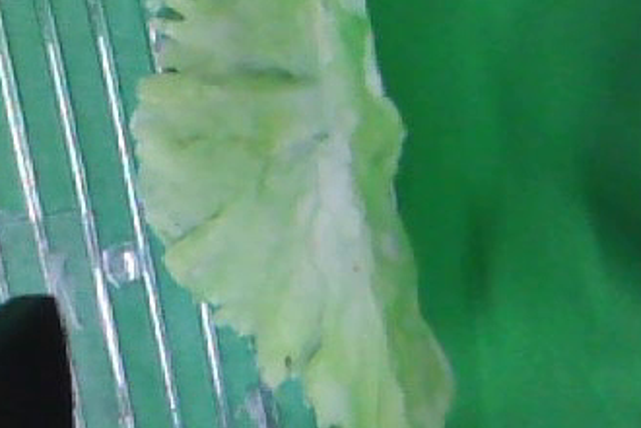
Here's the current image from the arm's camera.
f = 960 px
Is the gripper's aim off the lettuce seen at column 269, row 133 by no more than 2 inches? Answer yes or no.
Yes
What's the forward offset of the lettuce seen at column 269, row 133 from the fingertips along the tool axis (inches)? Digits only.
3.0
